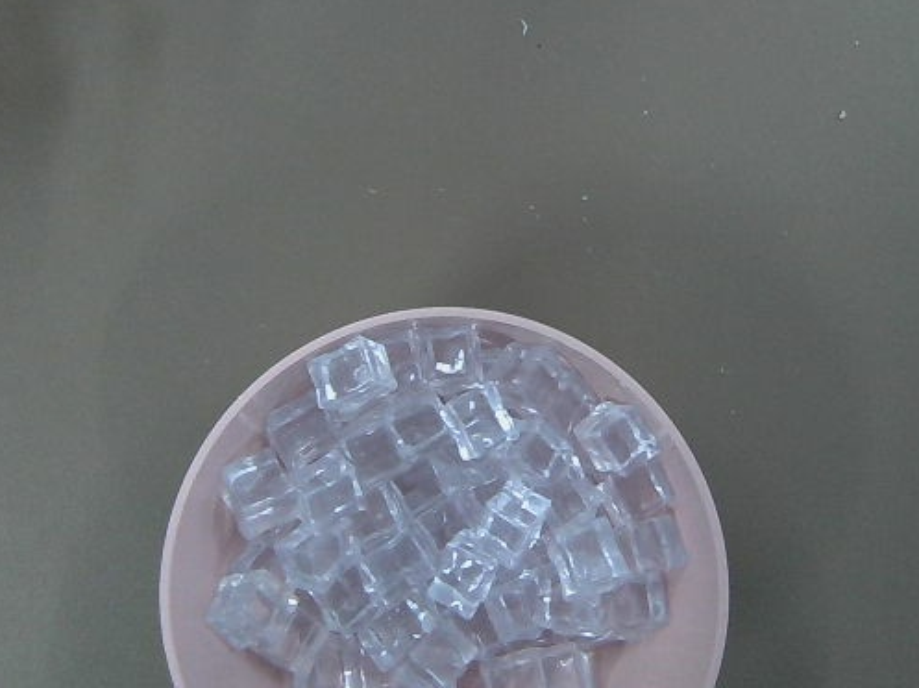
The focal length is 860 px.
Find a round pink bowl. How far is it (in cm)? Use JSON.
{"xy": [679, 655], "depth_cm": 32.0}
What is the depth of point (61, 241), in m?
0.40
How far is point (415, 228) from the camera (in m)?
0.40
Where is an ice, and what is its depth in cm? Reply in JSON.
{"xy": [614, 433], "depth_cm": 32.9}
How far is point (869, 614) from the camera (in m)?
0.40
